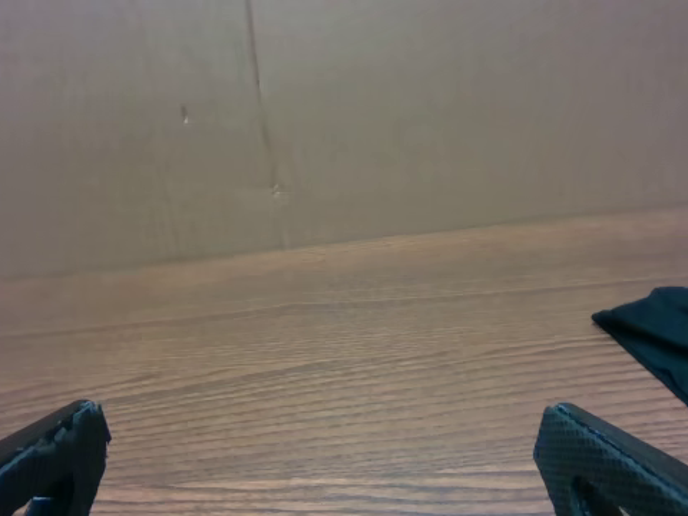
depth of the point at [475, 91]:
563 mm.
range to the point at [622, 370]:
363 mm.
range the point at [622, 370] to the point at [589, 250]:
212 mm.
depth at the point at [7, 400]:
416 mm.
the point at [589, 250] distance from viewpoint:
540 mm.
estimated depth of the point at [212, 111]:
575 mm.
